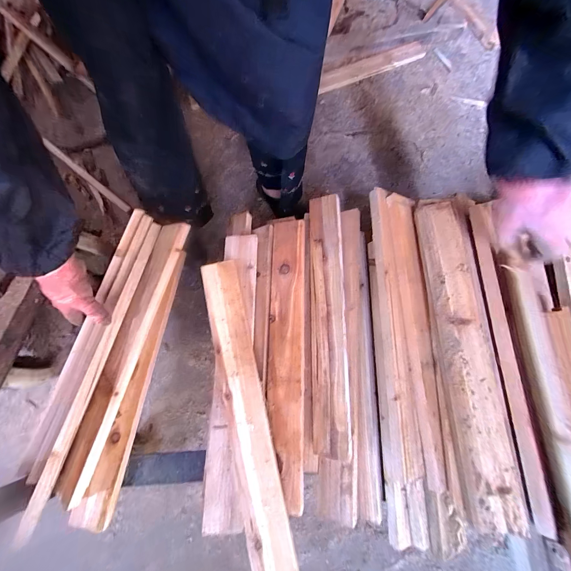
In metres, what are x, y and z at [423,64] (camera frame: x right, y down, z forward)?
(0.554, -0.886, 0.986)

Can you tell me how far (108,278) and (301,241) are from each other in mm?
378

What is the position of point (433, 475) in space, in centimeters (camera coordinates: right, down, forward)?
(21.7, 27.8, 36.1)

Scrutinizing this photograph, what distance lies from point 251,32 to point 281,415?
0.557 metres

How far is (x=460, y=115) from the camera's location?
0.929 m

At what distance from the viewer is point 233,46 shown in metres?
0.341

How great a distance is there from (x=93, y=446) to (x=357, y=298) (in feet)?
1.702

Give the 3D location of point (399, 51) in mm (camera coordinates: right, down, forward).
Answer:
(446, -919, 967)

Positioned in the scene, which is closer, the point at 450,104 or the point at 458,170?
the point at 458,170

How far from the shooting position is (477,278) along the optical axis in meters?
0.423

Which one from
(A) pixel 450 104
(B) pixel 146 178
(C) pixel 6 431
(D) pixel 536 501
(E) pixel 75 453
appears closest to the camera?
(D) pixel 536 501

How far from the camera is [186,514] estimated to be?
0.583 m

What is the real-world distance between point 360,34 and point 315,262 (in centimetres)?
108.3

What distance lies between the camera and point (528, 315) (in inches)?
14.17

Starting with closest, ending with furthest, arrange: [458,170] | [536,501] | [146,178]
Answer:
1. [536,501]
2. [146,178]
3. [458,170]

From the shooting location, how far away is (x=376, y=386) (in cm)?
44.3

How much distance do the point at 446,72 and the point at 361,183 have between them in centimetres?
64.9

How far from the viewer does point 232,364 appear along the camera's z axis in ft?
1.362

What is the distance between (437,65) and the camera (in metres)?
0.974

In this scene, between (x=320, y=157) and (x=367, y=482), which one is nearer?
(x=367, y=482)

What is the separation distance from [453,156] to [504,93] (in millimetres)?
702

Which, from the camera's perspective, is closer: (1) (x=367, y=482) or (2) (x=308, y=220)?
(1) (x=367, y=482)

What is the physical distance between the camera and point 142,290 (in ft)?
1.564
